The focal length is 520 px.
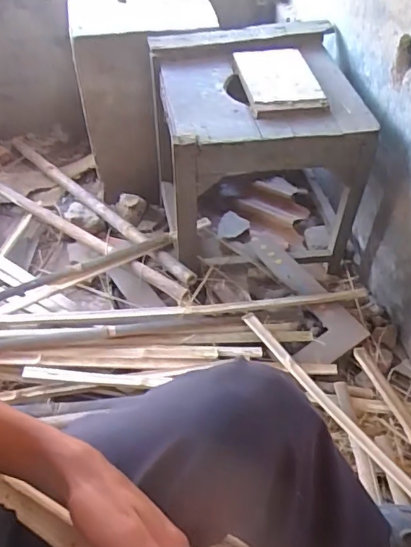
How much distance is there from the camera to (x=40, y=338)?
1.10m

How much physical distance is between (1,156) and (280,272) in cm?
99.7

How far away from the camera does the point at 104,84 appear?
1388 millimetres

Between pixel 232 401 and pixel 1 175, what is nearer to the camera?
pixel 232 401

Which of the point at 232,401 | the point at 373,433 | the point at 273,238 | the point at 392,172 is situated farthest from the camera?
the point at 273,238

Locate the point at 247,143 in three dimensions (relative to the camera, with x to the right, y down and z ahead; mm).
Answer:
(84, -256, 1036)

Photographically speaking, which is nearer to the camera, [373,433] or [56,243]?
[373,433]

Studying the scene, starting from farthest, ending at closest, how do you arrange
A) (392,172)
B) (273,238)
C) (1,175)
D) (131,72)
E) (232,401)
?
1. (1,175)
2. (273,238)
3. (131,72)
4. (392,172)
5. (232,401)

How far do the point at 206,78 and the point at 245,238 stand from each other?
1.461 feet

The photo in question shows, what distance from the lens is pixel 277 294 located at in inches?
50.60

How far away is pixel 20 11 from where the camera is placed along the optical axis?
138.7 cm

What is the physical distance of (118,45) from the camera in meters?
1.29

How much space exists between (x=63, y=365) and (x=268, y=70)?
2.606ft

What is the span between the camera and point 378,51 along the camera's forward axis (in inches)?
43.11

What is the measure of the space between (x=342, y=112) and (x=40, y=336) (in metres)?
0.80

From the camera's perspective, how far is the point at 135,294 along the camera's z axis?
128.6 centimetres

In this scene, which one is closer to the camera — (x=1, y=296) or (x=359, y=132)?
(x=359, y=132)

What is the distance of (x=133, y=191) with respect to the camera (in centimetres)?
156.3

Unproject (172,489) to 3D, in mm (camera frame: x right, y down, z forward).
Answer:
(-29, 193, 455)

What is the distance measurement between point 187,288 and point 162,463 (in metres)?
0.80

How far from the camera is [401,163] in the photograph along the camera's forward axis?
3.667ft

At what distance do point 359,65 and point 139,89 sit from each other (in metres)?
0.54

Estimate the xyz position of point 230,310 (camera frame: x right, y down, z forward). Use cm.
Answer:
(5.6, 8.5, 117.1)
